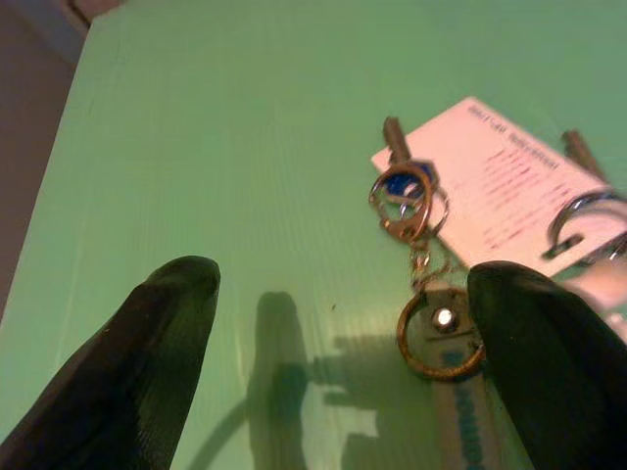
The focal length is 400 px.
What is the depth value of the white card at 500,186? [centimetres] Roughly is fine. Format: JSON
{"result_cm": 14}
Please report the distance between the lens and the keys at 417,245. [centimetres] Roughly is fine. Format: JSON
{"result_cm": 14}
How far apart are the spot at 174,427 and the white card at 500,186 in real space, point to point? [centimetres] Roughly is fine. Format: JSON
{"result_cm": 12}
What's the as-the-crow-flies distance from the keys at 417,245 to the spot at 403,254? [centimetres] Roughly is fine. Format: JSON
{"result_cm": 1}
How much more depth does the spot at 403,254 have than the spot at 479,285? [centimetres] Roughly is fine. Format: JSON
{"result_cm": 5}
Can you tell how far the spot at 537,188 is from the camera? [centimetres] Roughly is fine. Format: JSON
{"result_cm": 13}
